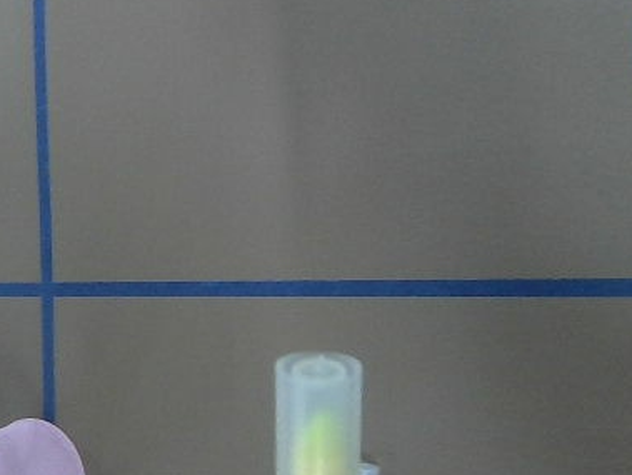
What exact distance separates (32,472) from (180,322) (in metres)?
0.128

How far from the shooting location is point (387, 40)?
466 millimetres

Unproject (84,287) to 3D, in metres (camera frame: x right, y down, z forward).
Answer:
(-0.160, 0.035, 0.525)

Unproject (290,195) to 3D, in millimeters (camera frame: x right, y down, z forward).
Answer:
(-16, -26, 484)

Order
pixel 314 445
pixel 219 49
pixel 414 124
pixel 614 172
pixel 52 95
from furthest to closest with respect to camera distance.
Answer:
pixel 52 95
pixel 219 49
pixel 414 124
pixel 614 172
pixel 314 445

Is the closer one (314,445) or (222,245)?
(314,445)

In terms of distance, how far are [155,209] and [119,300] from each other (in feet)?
0.222

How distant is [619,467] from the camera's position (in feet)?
1.428

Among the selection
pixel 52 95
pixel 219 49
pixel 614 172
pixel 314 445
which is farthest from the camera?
pixel 52 95

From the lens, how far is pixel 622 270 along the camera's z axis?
433 millimetres

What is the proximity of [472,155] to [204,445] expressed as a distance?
24.8cm

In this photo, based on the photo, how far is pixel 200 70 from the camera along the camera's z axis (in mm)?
500

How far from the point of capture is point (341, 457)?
5.90 inches

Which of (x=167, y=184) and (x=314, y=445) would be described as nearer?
(x=314, y=445)

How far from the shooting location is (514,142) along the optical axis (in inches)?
17.59

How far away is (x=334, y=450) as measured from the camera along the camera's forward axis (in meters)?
0.149

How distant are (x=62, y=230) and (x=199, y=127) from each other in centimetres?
12.6

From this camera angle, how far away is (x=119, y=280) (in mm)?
518

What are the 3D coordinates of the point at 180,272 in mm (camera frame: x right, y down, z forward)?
(-89, 23, 505)

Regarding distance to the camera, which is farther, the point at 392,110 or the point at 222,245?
the point at 222,245

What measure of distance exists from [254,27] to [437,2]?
11.7 cm

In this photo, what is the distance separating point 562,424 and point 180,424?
231 millimetres

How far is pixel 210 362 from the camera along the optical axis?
0.500 meters
